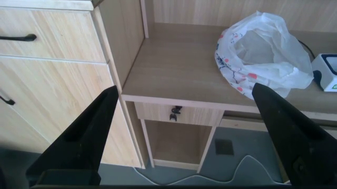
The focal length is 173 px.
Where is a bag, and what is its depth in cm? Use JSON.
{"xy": [263, 52], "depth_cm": 61.4}
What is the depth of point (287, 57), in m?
0.54
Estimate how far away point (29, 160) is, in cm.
104.8
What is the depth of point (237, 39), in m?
0.57
